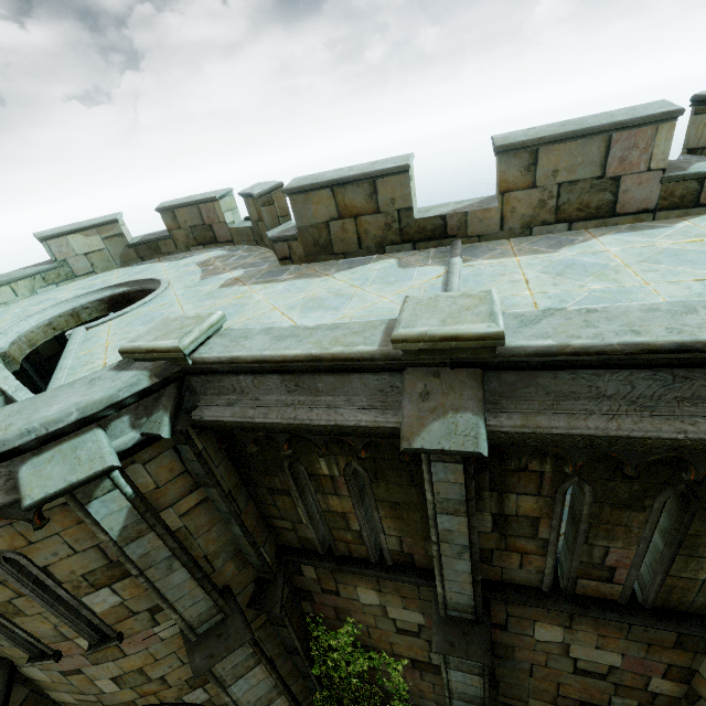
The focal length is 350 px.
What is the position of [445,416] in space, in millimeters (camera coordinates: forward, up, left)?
(3303, -593, -862)

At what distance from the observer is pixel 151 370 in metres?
4.19

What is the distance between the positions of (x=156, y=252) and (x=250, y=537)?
9732 millimetres

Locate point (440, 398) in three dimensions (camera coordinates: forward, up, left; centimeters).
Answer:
(337, -44, -84)

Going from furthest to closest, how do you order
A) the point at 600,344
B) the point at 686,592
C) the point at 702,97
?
the point at 702,97 → the point at 686,592 → the point at 600,344

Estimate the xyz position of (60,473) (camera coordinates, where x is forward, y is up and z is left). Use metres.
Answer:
(3.81, -1.30, 3.16)

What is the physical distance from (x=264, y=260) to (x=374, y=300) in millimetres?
4367

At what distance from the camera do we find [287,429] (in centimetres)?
438

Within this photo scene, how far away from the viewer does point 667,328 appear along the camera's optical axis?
287 centimetres

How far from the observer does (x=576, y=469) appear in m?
3.85

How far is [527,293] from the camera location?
421cm

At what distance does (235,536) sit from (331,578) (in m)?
2.12

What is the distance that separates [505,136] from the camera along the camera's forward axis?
564cm

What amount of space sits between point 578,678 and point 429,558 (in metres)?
3.54

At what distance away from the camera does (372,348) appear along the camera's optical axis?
3543 millimetres

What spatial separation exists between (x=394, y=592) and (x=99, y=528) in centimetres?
493

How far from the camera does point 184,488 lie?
17.4ft

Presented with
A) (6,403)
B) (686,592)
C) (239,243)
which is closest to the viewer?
(686,592)

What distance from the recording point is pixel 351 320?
15.0 feet

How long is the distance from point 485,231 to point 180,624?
8270mm

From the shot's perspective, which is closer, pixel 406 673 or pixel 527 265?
pixel 527 265

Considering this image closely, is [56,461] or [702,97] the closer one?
[56,461]

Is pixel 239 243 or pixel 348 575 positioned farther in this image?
pixel 239 243
